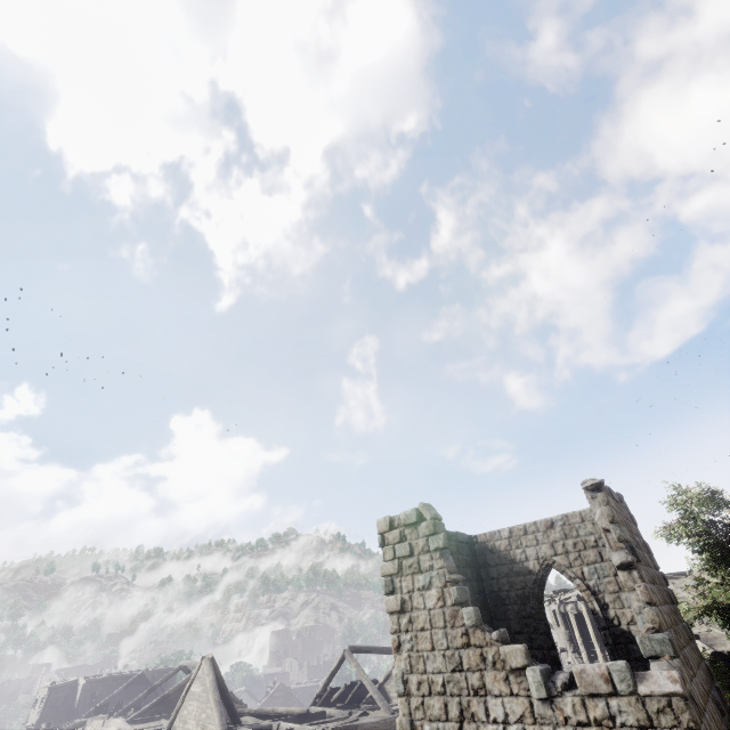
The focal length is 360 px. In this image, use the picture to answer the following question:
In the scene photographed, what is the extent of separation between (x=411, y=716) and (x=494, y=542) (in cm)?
697

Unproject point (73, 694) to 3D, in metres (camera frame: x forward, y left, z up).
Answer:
(36.97, 29.52, -33.33)

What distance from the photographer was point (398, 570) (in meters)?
10.2

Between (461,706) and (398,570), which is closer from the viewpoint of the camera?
(461,706)

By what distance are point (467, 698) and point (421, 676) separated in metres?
1.18

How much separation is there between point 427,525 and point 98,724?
117ft

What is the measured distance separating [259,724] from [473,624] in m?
19.3

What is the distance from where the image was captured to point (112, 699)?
3409 cm

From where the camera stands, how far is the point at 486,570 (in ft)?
45.7

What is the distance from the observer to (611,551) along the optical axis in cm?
871

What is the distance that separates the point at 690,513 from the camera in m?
12.5

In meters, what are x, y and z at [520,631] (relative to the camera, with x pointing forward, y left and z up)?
(12.46, -5.32, -9.09)

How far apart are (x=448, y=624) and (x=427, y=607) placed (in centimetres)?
67

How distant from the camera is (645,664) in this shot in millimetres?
10289

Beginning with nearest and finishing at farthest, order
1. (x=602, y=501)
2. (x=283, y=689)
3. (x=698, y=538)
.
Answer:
(x=602, y=501) → (x=698, y=538) → (x=283, y=689)

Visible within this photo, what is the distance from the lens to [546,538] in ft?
42.9

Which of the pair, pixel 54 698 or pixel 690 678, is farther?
pixel 54 698

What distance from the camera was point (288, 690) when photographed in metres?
51.7

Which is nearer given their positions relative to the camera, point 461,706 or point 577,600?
point 461,706

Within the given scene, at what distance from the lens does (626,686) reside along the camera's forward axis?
6.53 meters

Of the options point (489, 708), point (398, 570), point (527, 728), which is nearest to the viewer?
point (527, 728)

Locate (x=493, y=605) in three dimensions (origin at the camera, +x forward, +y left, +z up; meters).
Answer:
(13.31, -4.68, -8.76)

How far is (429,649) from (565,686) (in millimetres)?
3037
